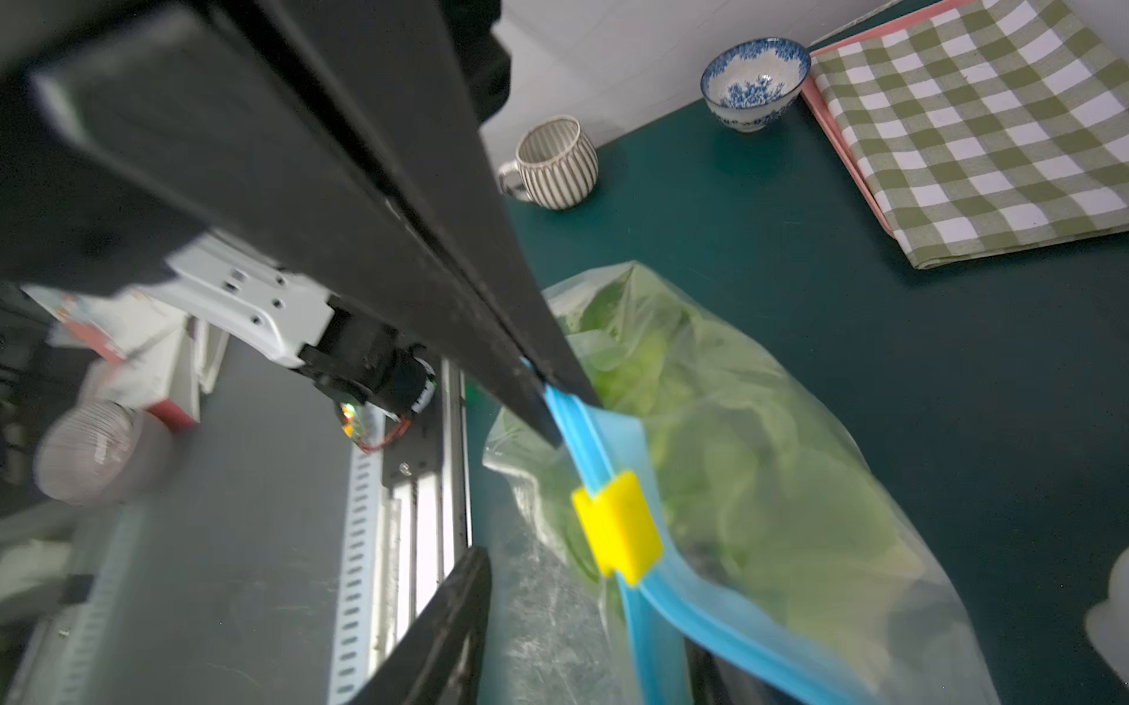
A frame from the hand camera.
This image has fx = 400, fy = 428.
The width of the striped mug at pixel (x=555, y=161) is 12 cm.
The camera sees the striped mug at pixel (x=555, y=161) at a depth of 49 cm.
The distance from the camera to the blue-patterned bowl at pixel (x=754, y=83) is 50 cm.
